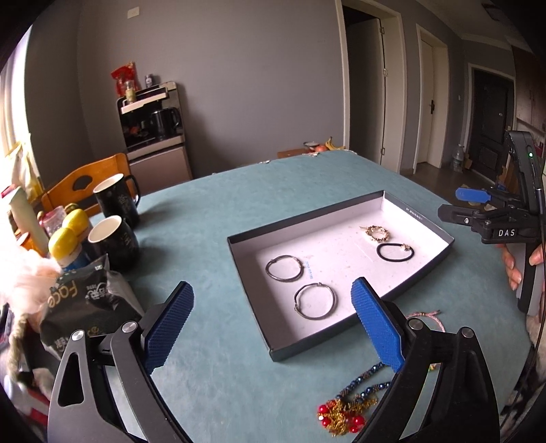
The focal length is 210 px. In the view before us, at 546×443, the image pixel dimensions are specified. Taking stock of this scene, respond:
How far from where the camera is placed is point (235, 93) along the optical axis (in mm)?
1198

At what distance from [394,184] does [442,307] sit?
35.6 cm

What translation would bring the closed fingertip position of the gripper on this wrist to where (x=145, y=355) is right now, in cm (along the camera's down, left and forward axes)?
(1.4, 4.8, -7.3)

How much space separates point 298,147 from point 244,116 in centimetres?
50.2

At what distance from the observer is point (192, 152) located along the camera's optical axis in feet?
4.30

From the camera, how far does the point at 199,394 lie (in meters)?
0.15

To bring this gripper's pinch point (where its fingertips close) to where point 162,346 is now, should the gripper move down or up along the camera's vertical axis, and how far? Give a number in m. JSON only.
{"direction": "down", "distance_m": 0.017}

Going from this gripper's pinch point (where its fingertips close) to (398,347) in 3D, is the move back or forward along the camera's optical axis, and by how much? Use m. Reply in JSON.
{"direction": "back", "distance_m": 0.072}

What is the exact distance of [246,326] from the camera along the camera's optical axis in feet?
0.70

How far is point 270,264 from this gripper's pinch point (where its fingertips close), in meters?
0.16

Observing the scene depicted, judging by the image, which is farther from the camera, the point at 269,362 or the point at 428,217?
the point at 428,217

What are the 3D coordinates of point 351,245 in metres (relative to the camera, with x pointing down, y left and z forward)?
(0.030, -0.117, 0.300)

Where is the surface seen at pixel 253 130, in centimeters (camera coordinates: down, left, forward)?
(-68.2, 14.0, 138.8)

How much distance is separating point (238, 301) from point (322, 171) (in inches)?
16.46

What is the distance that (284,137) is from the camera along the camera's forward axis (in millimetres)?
1498

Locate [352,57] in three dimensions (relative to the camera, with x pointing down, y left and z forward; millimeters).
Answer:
(-1887, -890, 1673)

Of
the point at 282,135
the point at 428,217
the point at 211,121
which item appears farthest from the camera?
the point at 282,135

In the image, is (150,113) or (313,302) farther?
(150,113)

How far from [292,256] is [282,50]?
152.1cm

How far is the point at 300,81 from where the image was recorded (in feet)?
4.22

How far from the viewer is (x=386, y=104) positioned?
1887 mm

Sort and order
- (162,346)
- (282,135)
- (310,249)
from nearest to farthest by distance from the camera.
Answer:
(162,346) < (310,249) < (282,135)

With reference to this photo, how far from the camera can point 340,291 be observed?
0.24 m

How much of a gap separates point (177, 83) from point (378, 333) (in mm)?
1492

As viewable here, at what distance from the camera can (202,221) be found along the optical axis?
395 mm

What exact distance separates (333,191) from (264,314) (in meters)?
0.32
